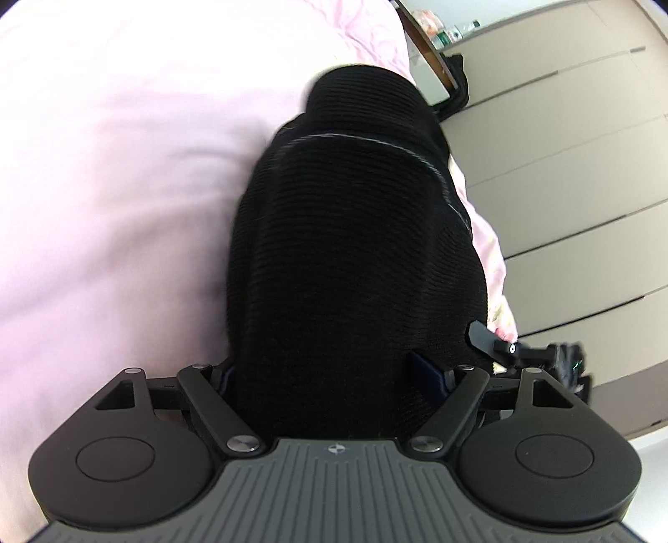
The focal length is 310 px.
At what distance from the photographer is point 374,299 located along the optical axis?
10.3 cm

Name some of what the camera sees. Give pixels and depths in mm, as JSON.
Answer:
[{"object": "pink bed sheet", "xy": [125, 188], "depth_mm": 108}, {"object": "black ribbed pants", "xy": [355, 259], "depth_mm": 100}]

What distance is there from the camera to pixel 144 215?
112mm

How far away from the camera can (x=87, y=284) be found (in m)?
0.088

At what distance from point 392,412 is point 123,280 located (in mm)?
113

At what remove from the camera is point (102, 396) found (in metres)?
0.071

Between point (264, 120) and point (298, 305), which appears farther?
point (264, 120)

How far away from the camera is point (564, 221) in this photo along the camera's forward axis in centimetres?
111.9

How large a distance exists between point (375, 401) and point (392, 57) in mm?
664

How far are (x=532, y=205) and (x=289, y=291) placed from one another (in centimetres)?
151.2

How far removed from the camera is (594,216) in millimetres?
1014

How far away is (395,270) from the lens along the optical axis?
0.105 m

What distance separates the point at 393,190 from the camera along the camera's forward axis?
0.101 metres

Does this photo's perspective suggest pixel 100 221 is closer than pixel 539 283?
Yes

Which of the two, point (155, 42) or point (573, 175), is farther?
point (573, 175)

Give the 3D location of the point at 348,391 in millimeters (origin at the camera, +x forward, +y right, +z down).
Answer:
(99, 5, 37)

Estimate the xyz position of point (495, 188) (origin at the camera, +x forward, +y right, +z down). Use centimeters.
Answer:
(132.8, 79.4, -44.6)

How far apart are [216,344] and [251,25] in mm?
265
